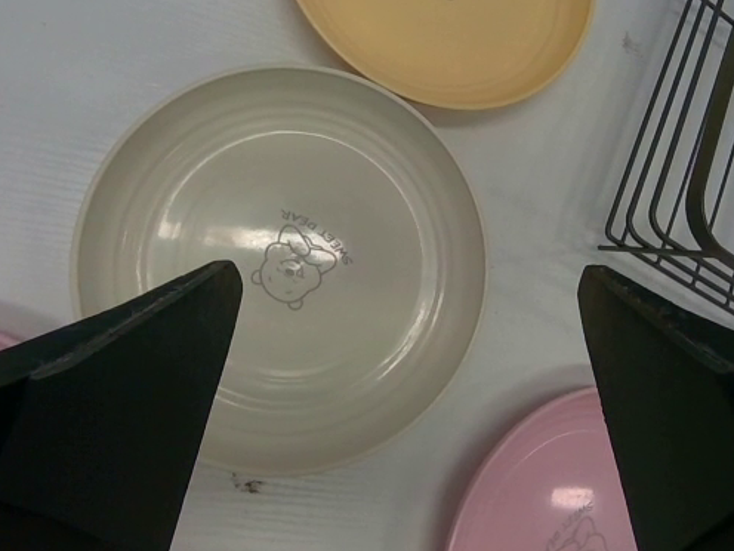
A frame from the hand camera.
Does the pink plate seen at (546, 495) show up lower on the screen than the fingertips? Yes.
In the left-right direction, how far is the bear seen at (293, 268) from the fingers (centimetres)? Left: 6.6 cm.
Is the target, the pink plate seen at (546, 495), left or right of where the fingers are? Right.
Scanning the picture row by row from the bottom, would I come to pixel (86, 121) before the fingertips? No.
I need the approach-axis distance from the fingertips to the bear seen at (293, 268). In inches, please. 3.3 in.
